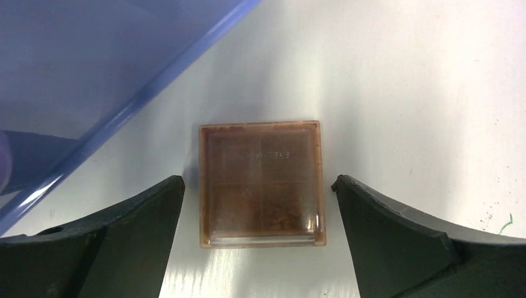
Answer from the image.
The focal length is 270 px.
Tell me the distance from the viewpoint to the desk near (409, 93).
I'd estimate 15.5 centimeters.
Tell me the distance from the viewpoint to the palette.
I'd estimate 15.2 centimeters.
Tell me the distance from the viewpoint to the blue drawer.
I'd estimate 16.6 centimeters.
Quick one: is the palette under 5 centimeters wide?
nope
